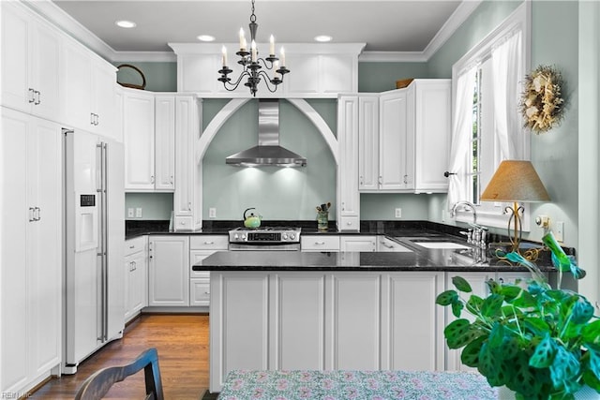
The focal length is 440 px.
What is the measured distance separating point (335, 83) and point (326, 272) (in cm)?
312

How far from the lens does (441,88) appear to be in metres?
4.40

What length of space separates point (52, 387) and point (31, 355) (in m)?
0.36

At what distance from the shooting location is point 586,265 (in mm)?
2365

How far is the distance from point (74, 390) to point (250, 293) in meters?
1.52

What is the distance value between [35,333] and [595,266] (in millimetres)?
3383

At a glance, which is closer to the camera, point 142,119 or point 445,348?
point 445,348

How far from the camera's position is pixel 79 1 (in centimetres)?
390

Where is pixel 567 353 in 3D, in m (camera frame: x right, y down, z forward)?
(0.36, 0.21, 0.59)

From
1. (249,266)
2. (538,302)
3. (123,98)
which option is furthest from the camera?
(123,98)

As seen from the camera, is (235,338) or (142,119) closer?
(235,338)

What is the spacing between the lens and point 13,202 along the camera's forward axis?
105 inches

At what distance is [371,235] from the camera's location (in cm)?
484

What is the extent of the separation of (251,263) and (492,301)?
1.89 metres

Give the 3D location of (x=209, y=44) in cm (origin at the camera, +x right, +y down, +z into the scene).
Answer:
(-103, -177, 497)

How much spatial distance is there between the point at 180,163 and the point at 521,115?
11.6ft

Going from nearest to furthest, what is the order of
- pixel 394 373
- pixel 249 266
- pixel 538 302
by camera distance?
pixel 538 302 → pixel 394 373 → pixel 249 266

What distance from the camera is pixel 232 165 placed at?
17.6 ft

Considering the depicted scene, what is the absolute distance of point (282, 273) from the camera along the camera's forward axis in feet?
8.11

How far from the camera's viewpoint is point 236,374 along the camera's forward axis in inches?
49.9

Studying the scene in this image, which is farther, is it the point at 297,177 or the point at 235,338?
the point at 297,177

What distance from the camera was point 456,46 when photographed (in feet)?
14.0

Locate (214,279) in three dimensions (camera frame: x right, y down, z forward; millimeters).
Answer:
(-487, 452, 2484)
